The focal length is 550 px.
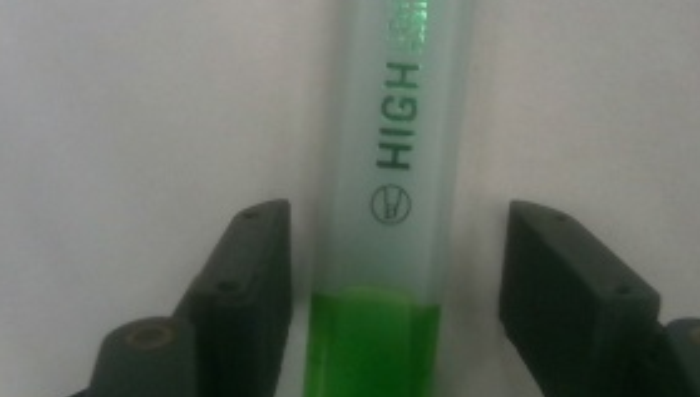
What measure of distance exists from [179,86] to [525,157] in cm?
7.2

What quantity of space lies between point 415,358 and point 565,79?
0.062 meters

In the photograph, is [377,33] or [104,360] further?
[377,33]

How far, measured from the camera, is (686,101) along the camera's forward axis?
10.7cm

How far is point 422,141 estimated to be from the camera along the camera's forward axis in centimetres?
9.6

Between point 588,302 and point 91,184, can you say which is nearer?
point 588,302

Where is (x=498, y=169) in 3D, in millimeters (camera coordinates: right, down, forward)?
(30, -6, 109)

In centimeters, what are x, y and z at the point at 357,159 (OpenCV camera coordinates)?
(0.1, -0.7, 9.6)

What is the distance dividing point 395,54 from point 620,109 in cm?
4.8

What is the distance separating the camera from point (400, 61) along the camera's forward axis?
9.5cm

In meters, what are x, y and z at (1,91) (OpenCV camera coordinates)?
(-0.074, -0.023, 0.114)

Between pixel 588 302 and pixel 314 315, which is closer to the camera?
pixel 588 302

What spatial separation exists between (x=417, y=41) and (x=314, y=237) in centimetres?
4.3

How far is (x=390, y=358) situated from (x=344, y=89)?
4.8 centimetres

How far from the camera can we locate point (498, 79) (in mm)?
109

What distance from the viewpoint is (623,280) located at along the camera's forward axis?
70 mm

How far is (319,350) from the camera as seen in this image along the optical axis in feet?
0.318

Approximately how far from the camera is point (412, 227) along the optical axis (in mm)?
97

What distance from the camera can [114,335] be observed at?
66 mm

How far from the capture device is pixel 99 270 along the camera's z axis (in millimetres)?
114

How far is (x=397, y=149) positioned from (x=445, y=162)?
11 millimetres
